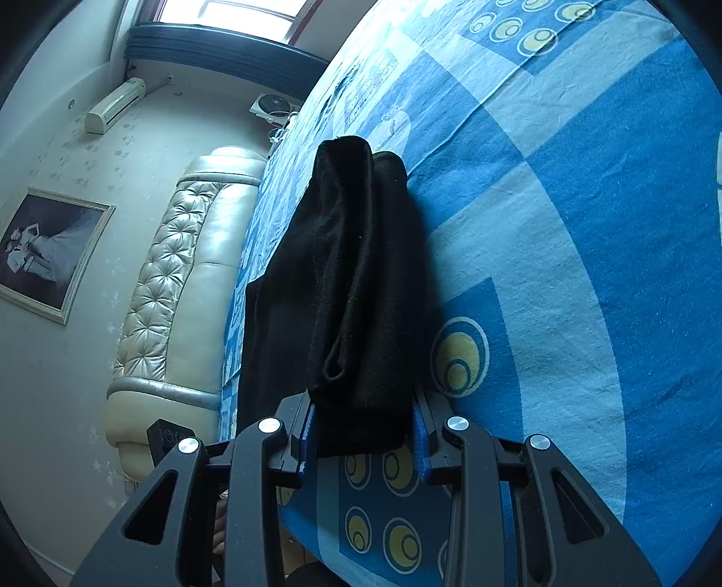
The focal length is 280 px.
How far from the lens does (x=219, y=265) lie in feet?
3.790

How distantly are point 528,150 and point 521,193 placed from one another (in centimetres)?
2.4

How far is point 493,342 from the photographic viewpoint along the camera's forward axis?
103 mm

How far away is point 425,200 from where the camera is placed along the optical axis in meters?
0.159

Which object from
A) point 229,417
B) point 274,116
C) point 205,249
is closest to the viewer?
point 229,417

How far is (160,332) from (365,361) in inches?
48.00

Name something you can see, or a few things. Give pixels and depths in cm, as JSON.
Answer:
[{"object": "bed sheet", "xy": [564, 226], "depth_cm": 8.2}, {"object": "padded cream headboard", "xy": [181, 280], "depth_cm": 107.4}, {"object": "pants", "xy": [357, 289], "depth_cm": 10.8}]

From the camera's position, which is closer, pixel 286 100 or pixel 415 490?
pixel 415 490

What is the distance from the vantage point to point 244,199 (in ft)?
4.450

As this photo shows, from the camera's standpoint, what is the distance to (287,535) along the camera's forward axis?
223 mm

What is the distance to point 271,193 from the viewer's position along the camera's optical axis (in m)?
0.970

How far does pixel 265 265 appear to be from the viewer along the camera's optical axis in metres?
0.640

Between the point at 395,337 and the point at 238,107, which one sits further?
the point at 238,107

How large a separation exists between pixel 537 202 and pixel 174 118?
9.268ft

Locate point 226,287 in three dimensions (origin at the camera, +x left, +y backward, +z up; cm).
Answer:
(62.5, -112.9, 6.9)

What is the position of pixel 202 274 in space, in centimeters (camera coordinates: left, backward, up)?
(75.2, -111.2, 13.1)

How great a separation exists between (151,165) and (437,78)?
2.207 m

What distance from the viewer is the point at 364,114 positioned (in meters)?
0.305
